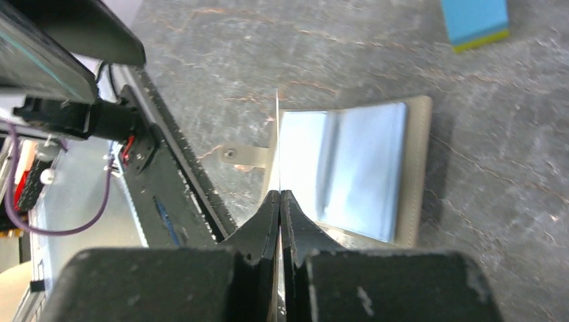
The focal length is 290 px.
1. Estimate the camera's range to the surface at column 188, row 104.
16.4 inches
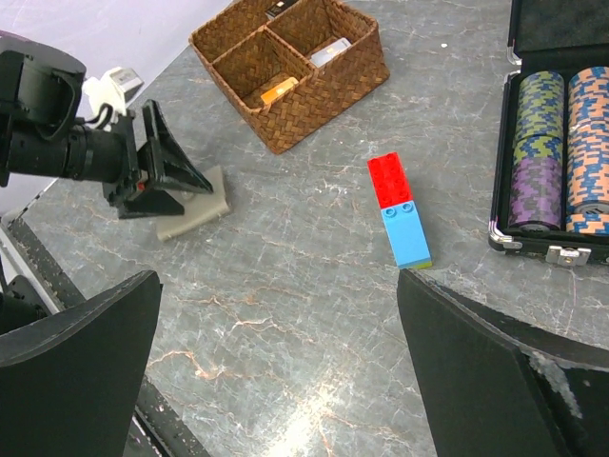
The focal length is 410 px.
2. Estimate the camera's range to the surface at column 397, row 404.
13.9 inches
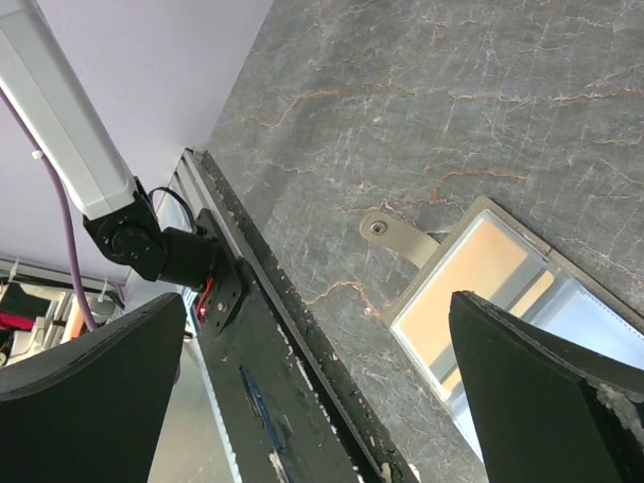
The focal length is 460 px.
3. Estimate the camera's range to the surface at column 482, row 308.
4.8 inches
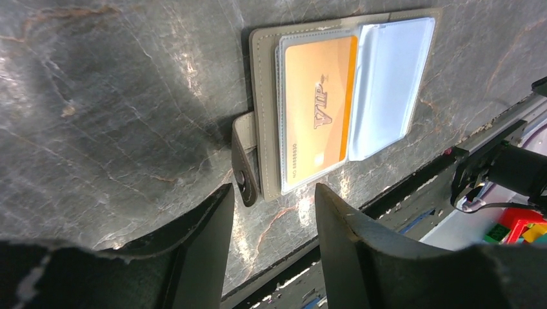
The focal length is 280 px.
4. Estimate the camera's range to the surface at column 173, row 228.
3.4 inches
